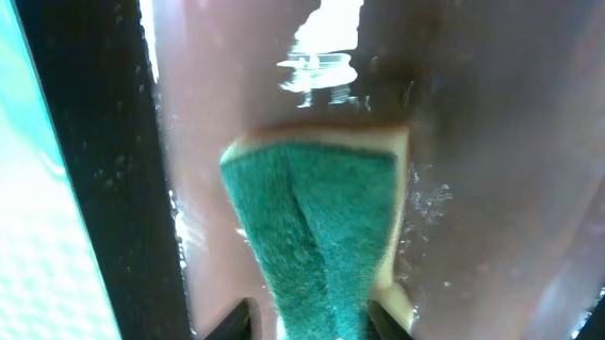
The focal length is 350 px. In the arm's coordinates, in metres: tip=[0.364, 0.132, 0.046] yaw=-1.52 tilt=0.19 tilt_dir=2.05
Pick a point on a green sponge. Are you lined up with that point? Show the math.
Green sponge: pixel (312, 190)
Where the gripper would land: (318, 271)
Offset right in the picture ≈ -0.002 m
Offset up in the picture ≈ 0.029 m
Picture right, in the arm's axes = (cos(yaw), sin(yaw)) = (cos(-1.52), sin(-1.52)) = (0.051, -0.999)
Picture up, in the arm's axes = (-sin(yaw), cos(yaw)) = (0.999, 0.051)
Move = offset right × picture right + offset up × picture up = -0.002 × (0.051, -0.999) + 0.029 × (0.999, 0.051) = (0.029, 0.003) m
New position = tip + move = (0.364, 0.132) + (0.029, 0.003) = (0.393, 0.135) m
Distance to move = √(0.029² + 0.003²) = 0.029 m
Lined up (within 0.02 m)? 0.029 ≥ 0.02, so no
